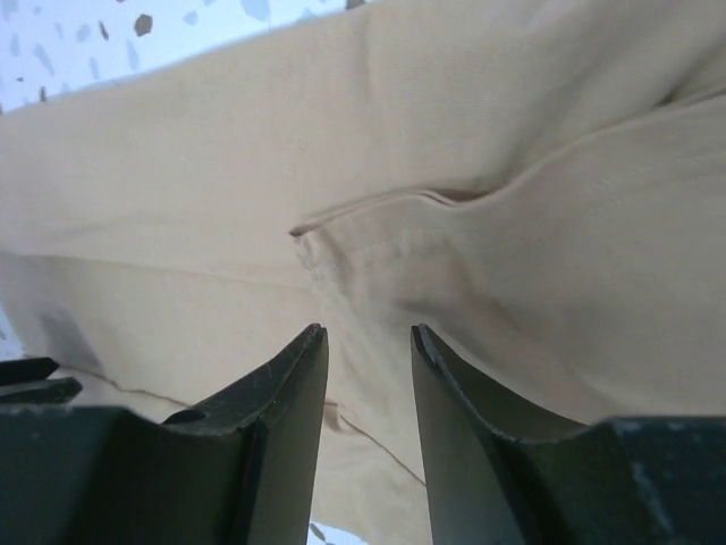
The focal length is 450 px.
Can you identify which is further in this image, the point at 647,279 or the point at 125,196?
the point at 125,196

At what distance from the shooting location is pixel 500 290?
5.88 inches

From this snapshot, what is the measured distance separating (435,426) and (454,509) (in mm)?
25

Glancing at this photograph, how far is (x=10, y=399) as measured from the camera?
0.973ft

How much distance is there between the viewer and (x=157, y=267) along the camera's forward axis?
0.263 meters

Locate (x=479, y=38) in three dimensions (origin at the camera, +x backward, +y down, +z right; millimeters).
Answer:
(-133, -73, 32)

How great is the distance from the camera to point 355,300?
0.177 metres

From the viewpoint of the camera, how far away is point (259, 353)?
0.798 ft

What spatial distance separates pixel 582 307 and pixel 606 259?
1.7 cm

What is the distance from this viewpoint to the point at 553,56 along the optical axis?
126 millimetres

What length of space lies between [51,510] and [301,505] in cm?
8.0

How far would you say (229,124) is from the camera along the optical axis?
19.6 cm

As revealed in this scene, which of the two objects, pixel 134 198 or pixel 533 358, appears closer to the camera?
pixel 533 358

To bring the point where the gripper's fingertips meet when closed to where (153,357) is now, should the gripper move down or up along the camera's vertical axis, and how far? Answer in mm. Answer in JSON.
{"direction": "down", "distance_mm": 36}

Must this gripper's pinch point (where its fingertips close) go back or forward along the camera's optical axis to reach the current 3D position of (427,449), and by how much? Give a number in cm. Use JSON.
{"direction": "back", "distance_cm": 3.1}

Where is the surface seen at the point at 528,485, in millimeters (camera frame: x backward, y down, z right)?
(-51, 24, 18)

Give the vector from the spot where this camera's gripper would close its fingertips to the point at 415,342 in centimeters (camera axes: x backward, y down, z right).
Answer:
(2.0, 0.0, 1.4)

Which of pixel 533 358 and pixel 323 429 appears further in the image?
pixel 323 429

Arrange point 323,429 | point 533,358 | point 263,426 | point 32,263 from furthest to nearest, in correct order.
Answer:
point 32,263
point 323,429
point 533,358
point 263,426

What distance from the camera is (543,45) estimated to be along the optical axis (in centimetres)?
12.6

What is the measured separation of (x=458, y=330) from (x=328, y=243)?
6.0cm

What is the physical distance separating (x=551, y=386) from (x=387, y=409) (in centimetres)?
7.0

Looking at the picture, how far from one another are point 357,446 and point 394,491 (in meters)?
0.029

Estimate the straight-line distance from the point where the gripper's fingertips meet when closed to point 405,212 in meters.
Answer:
0.043

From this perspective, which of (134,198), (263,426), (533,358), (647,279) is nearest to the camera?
(263,426)

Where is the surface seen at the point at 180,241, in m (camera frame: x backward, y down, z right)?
(-0.241, -0.021, -0.104)

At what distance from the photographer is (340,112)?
166 millimetres
